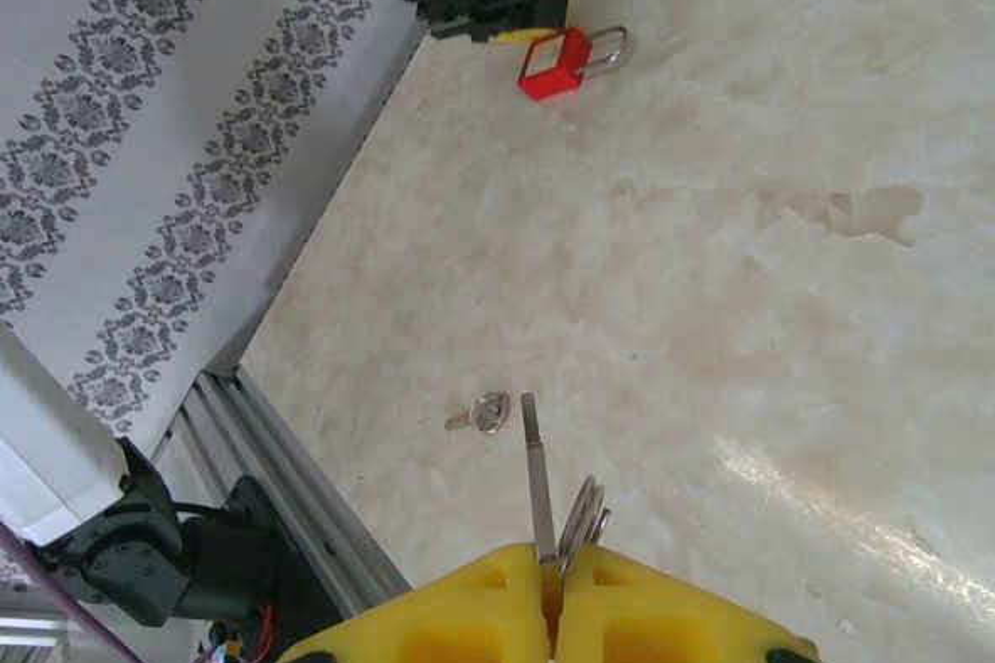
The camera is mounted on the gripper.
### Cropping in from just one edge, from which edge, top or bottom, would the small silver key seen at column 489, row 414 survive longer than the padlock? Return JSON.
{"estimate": "top"}

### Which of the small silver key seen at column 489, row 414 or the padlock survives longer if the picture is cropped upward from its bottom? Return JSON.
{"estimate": "the padlock"}

